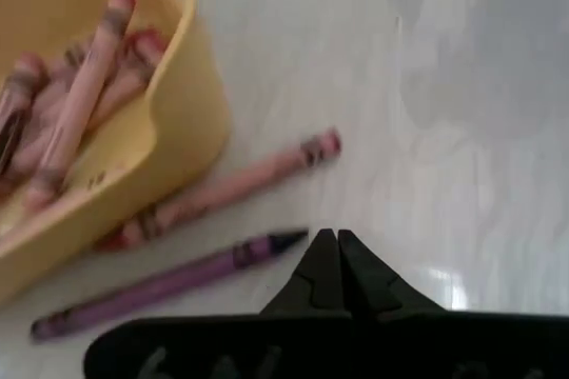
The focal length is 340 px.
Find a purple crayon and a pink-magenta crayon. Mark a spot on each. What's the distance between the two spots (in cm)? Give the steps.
Purple crayon: pixel (165, 284), depth ≈ 14.1 cm
Pink-magenta crayon: pixel (196, 203), depth ≈ 15.0 cm
Gap across the image ≈ 3.5 cm
Depth gap = 15.0 − 14.1 = 0.9 cm
Distance = √(gap across the image² + depth gap²) = √(3.5² + 0.9²) = 3.6 cm
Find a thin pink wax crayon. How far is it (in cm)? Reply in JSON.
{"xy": [58, 159], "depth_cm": 14.6}
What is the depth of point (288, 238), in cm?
14.3
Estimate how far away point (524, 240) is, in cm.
14.6
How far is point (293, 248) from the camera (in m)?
0.148
